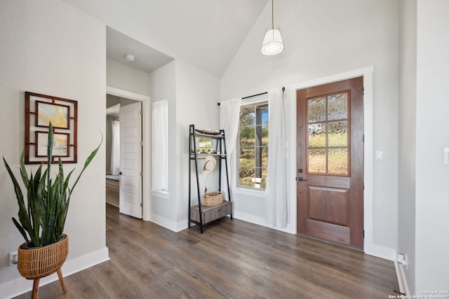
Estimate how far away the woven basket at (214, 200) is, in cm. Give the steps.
Edge pixels: (202, 200), (224, 197)
Actual span ≈ 37.9 cm
Apparent span = √((224 − 202)² + (200 − 197)²) = 22 px
Focal length ≈ 190 px
Distance = focal length × actual span / apparent span = 190 × 37.9 / 22 = 327.3 cm
